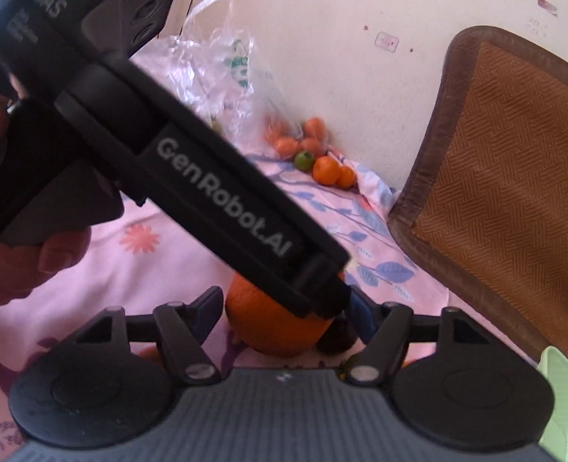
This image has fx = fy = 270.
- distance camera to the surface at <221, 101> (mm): 375
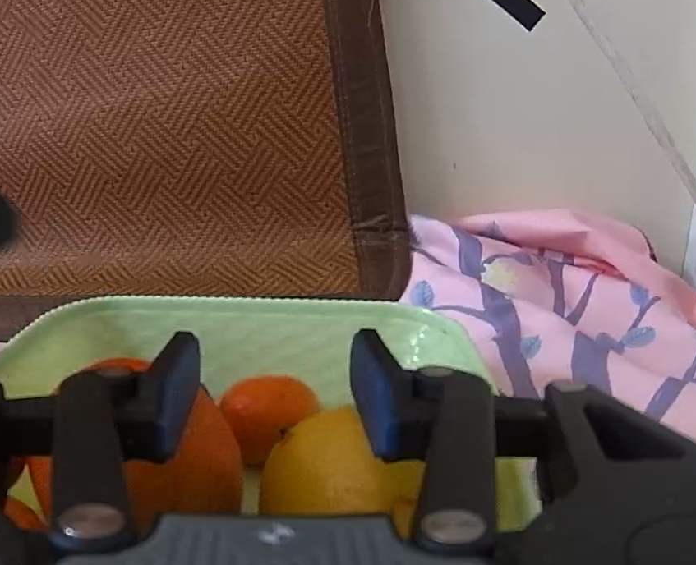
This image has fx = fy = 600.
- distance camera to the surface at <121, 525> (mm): 58
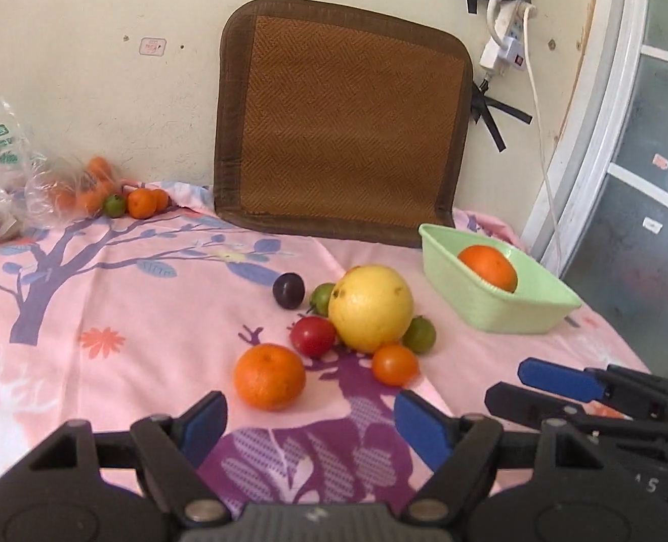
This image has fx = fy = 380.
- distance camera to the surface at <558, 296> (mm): 407
